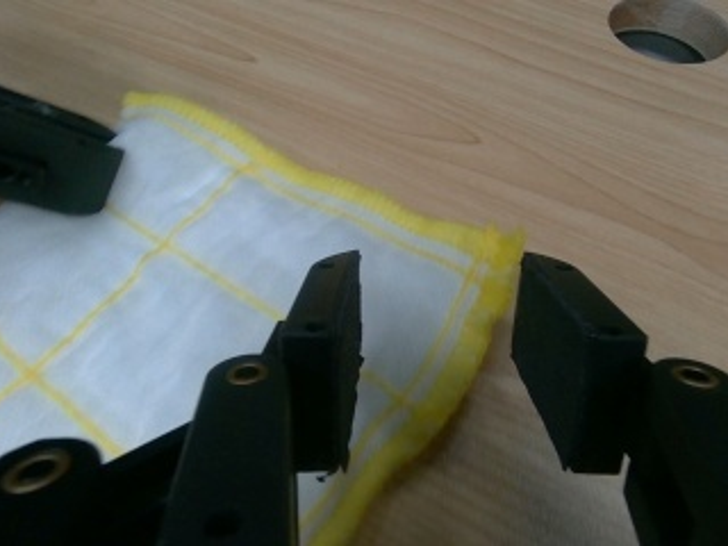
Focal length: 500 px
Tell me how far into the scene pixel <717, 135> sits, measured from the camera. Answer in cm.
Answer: around 17 centimeters
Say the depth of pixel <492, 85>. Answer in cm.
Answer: around 19 centimeters
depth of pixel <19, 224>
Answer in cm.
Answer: around 15 centimeters
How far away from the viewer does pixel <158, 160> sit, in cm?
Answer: around 16 centimeters
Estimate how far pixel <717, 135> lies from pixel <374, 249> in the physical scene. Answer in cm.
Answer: around 13 centimeters
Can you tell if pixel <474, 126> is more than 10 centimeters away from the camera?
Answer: yes
